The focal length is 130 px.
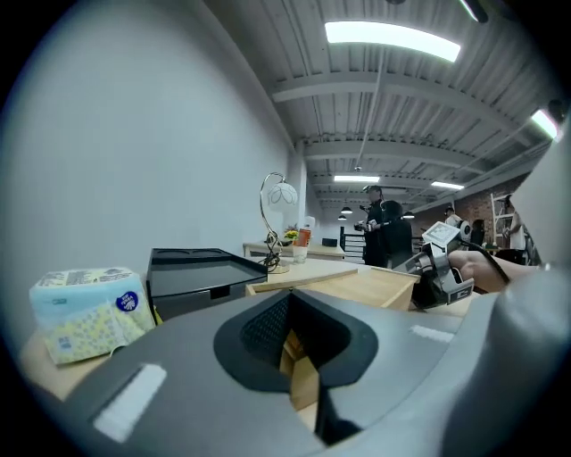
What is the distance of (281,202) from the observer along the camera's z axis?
1.727 feet

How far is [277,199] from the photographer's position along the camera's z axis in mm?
526

